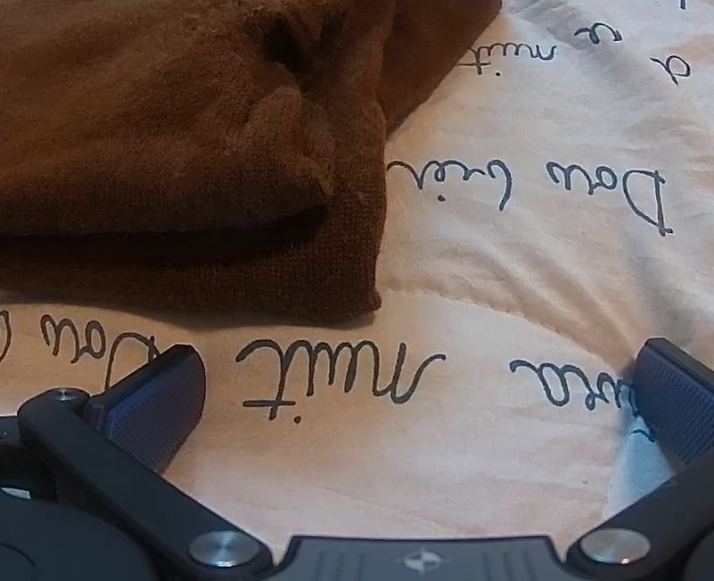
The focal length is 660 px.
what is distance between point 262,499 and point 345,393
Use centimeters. Taking depth into account, point 262,499 and point 345,393 are 3.0 cm apart.
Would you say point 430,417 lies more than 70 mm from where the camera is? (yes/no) yes
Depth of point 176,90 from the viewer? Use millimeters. Measured from the camera, point 176,90 is 149 mm away.
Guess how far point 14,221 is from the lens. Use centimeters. The distance between the lens and point 14,221 is 15.1 cm.
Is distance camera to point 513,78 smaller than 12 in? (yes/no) yes
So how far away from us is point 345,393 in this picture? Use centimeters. The distance from the camera to point 345,393 is 14.5 cm.
